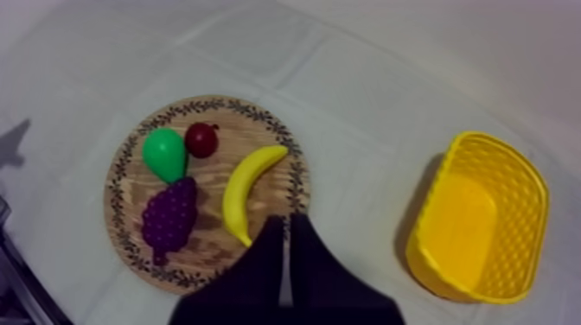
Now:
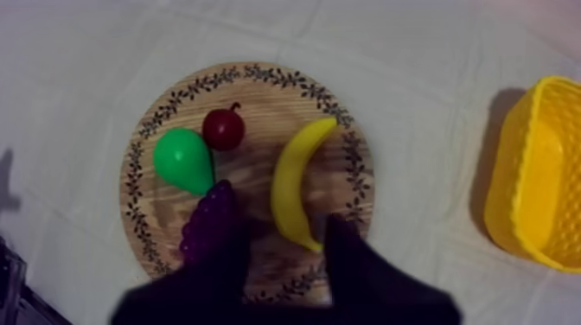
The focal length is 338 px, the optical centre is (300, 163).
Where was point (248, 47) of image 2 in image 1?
[236, 88]
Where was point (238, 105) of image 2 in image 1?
[216, 127]
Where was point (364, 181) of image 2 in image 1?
[301, 201]
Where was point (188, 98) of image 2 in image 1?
[181, 114]
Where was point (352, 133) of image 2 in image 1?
[299, 163]
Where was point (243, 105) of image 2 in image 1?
[221, 128]
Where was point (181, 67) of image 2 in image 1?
[182, 92]
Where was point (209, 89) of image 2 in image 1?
[199, 111]
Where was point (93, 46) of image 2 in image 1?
[121, 60]
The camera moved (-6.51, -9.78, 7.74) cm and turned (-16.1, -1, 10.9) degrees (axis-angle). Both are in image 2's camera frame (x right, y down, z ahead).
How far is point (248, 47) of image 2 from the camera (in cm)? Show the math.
In image 1: (236, 88)
Lens distortion: too large to triangulate
Estimated depth ≈ 40.9 cm
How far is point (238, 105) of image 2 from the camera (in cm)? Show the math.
In image 1: (216, 127)
Lens distortion: small
With the camera's turn undone = (216, 127) rotated by (16.1, 1, -10.9) degrees = (202, 44)
Parallax in y = 44 − 105 = -61 px
Pixels from centre = 44 − 163 = -119 px
Depth = (focal length × move down − pixels from centre × move ahead) / parallax = (338 × (-9.78) − (-119) × 7.74) / (-61) = (-3305.64 − (-921.06)) / (-61) = -2384.58 / (-61) = 39.1 cm
